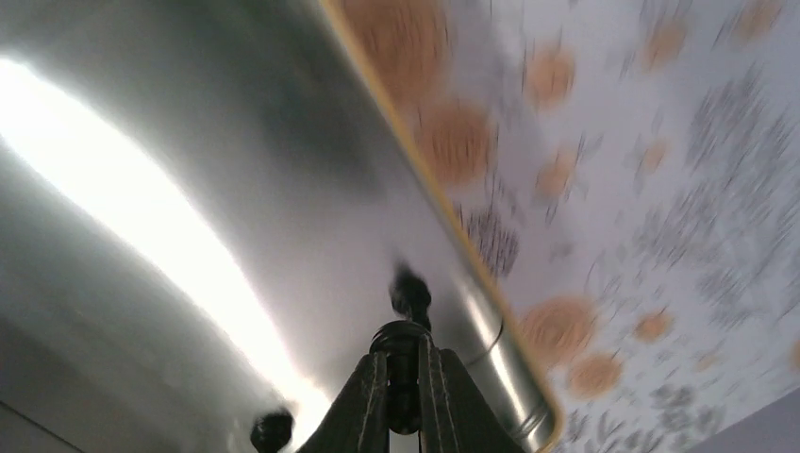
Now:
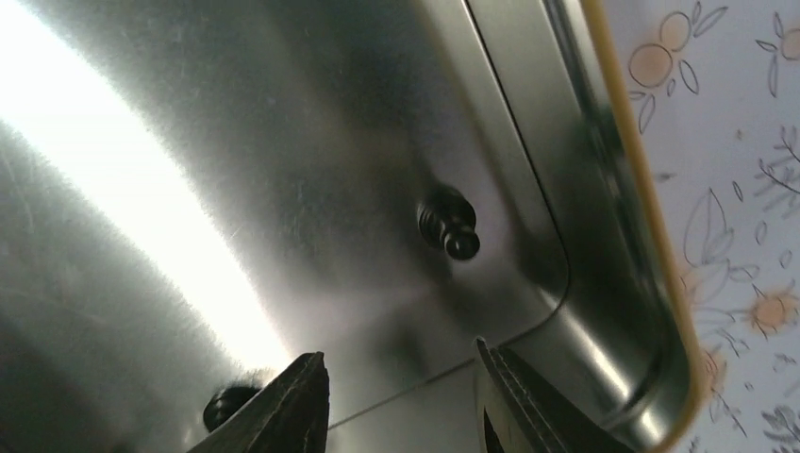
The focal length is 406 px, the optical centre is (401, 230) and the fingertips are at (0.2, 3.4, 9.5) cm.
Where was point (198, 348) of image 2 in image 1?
[247, 387]
